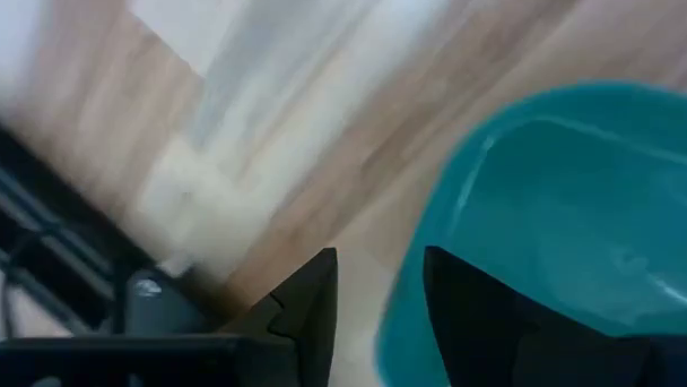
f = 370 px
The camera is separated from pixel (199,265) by 20 cm.
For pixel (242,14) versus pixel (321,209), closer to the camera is pixel (242,14).
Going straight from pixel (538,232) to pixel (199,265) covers 17 cm.
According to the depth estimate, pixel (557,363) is 5 cm from the camera.
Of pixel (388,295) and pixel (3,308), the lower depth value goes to pixel (388,295).
